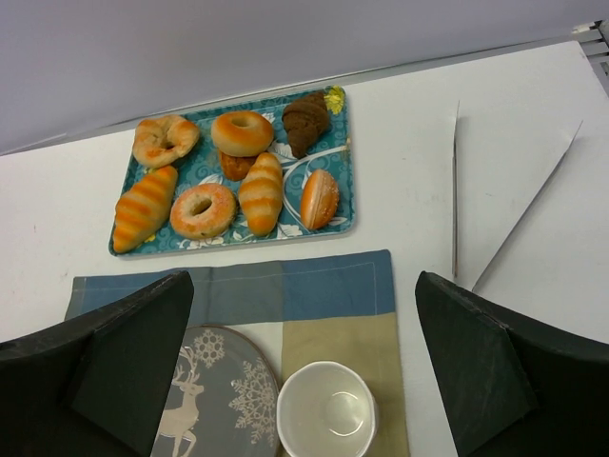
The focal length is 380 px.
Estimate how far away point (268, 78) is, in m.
0.644
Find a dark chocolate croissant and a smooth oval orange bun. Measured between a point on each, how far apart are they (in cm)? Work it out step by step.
Dark chocolate croissant: at (305, 118), depth: about 54.5 cm
Smooth oval orange bun: at (242, 133), depth: about 53.5 cm
Offset in the image plane: about 9.4 cm
Depth offset = 54.5 - 53.5 = 1.0 cm
Total distance = sqrt(offset in the image plane^2 + depth offset^2) = sqrt(9.4^2 + 1.0^2) = 9.5 cm
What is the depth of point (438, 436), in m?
0.370
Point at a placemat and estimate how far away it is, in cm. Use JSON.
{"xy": [326, 308], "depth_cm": 45.3}
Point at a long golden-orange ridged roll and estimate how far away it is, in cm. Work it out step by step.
Location: (261, 190)
Edge pixels: (239, 194), (282, 194)
Size in pixels = 282 - 239 = 43 px
Real size: about 6.0 cm
Depth = focal length * real size / size in pixels = 380 * 6.0 / 43 = 53.0 cm
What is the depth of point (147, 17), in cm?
53.5
